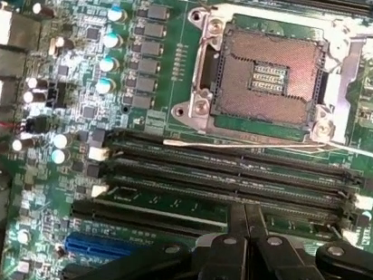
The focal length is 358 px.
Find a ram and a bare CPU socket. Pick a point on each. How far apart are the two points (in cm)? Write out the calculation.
Ram: pixel (155, 212), depth ≈ 19.9 cm
Bare CPU socket: pixel (267, 74), depth ≈ 20.6 cm
Gap across the image ≈ 10.0 cm
Depth gap = 20.6 - 19.9 = 0.7 cm
Straight-line distance = sqrt(gap across the image^2 + depth gap^2) = sqrt(10.0^2 + 0.7^2) = 10.0 cm
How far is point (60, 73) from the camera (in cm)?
21.1
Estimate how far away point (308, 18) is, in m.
0.204
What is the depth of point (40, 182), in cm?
21.7
